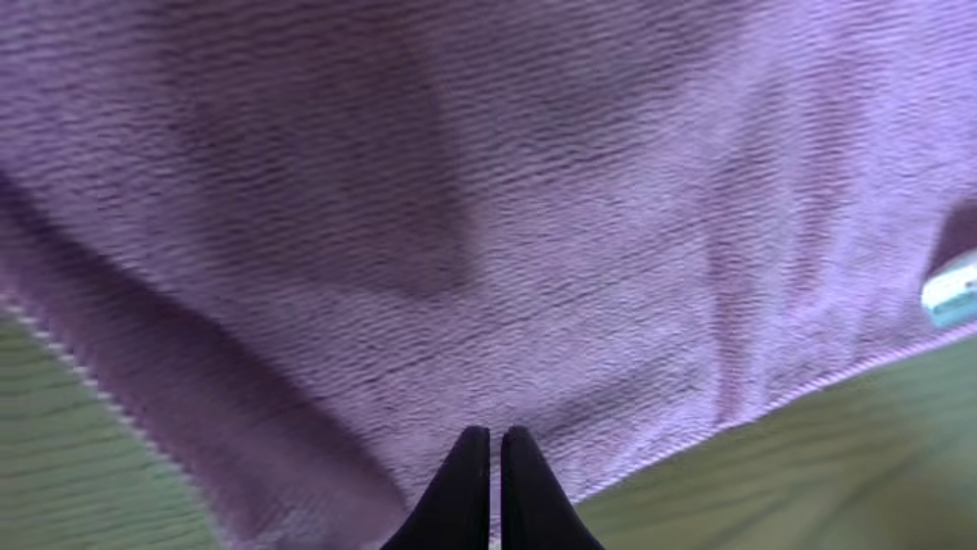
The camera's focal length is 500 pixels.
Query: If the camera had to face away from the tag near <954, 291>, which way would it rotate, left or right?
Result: left
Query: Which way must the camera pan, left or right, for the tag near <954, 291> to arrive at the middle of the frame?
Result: right
